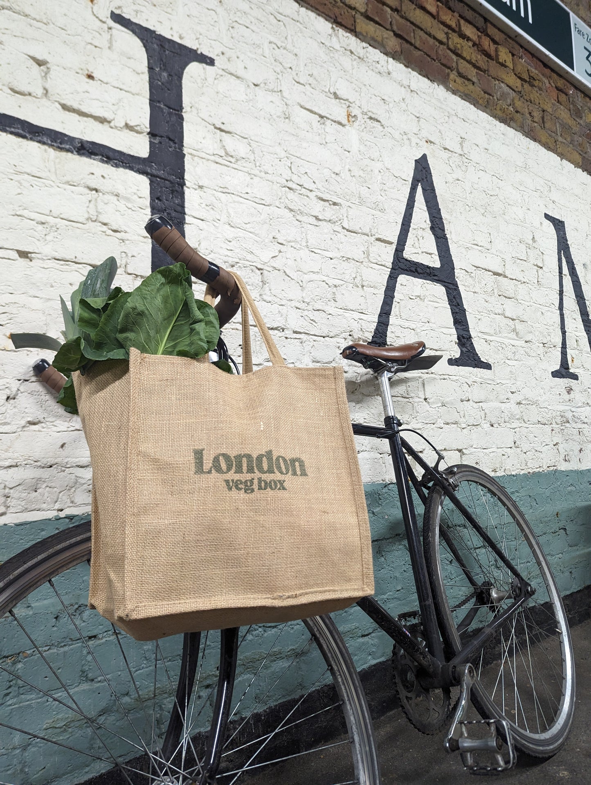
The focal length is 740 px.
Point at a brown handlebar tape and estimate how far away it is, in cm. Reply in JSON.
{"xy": [197, 266], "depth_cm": 99.5}
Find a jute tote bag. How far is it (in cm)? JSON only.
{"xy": [221, 492], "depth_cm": 89.3}
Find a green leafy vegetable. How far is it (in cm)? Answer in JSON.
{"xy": [129, 323], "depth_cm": 92.3}
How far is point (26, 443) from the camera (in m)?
1.271
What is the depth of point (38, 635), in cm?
123.3
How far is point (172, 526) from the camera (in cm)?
87.1
